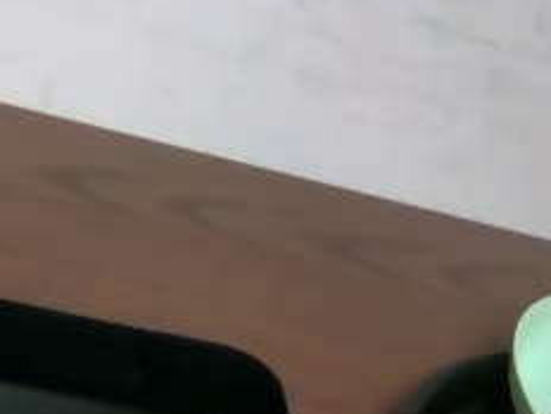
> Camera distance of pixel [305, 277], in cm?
around 49.4 centimetres
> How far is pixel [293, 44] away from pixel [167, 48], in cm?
around 8.9 centimetres
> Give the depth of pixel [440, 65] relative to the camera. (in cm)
around 59.2 centimetres
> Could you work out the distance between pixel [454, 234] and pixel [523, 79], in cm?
around 12.2 centimetres
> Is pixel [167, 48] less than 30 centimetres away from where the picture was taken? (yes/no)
no
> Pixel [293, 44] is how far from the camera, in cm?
around 56.8 centimetres
